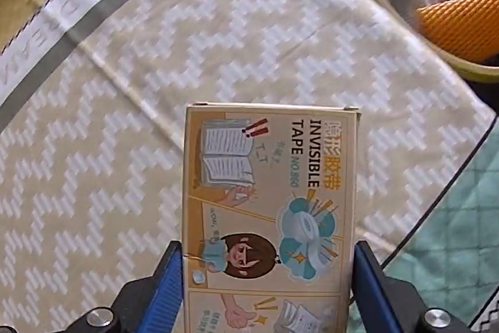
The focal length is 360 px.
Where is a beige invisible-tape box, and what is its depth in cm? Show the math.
Pixel: (269, 173)
Endpoints: (183, 251), (351, 257)
Size in the image = sqrt((351 - 183)^2 + (257 - 251)^2) = 168 px
Physical size ≈ 5.5 cm
Depth = focal length * physical size / size in the image = 360 * 5.5 / 168 = 11.8 cm
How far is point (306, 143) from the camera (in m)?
0.111
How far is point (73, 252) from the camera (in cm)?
21.3
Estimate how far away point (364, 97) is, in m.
0.228
